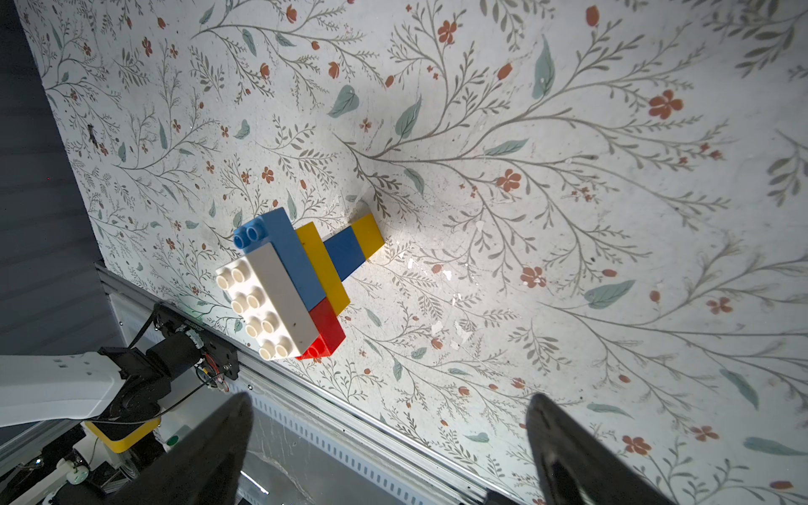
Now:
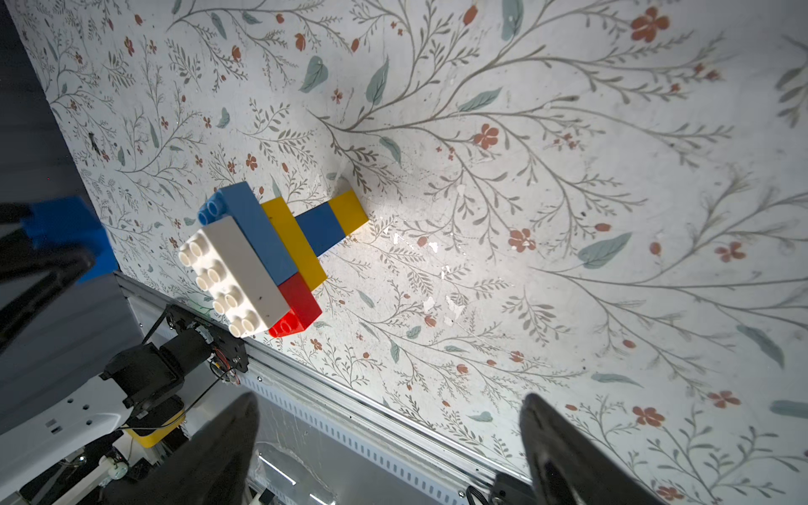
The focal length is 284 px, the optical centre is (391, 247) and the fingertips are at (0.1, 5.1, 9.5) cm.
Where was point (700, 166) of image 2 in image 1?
[700, 230]
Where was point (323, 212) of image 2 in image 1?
[347, 237]
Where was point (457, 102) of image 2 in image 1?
[484, 146]
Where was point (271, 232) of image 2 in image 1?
[304, 258]
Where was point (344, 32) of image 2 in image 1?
[379, 67]
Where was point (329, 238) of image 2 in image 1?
[352, 263]
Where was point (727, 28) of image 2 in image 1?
[731, 117]
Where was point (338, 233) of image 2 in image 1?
[360, 258]
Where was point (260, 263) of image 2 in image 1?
[294, 289]
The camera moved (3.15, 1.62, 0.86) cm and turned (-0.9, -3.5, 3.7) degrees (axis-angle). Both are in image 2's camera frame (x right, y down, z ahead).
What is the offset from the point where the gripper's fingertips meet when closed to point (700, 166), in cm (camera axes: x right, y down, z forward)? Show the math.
In image 1: (700, 230)
Lens distortion: small
With the camera's turn undone = (700, 230) rotated by (0.9, 3.5, -3.7) degrees = (739, 202)
Parallax in x = 739 - 700 = 39 px
Pixels from centre = 739 - 391 = 348 px
Depth = (focal length × move right - pixels from centre × move ahead) / parallax = (284 × 3.15 - 348 × 0.86) / 39 = (894.6 - 299.28) / 39 = 595.32 / 39 = 15.3 cm
Right of the camera ≈ 16.8 cm
Down from the camera ≈ -4.1 cm
From the fingertips = (right, down, depth) - fingertips = (16.8, -4.1, 15.3) - (0.1, 5.1, 9.5) = (16.7, -9.2, 5.8) cm
Is that point where the fingertips would close? no
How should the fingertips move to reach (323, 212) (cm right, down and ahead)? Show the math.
In image 1: (347, 237)
Lens distortion: small
With the camera's turn undone = (347, 237) rotated by (0.9, 3.5, -3.7) degrees = (364, 235)
Parallax in x = 364 - 323 = 41 px
Pixels from centre = 364 - 391 = -27 px
Depth = (focal length × move right - pixels from centre × move ahead) / parallax = (284 × 3.15 - (-27) × 0.86) / 41 = (894.6 - (-23.22)) / 41 = 917.82 / 41 = 22.4 cm
Right of the camera ≈ -5.4 cm
Down from the camera ≈ -2.6 cm
From the fingertips = (right, down, depth) - fingertips = (-5.4, -2.6, 22.4) - (0.1, 5.1, 9.5) = (-5.5, -7.7, 12.9) cm
Is that point where the fingertips would close? no
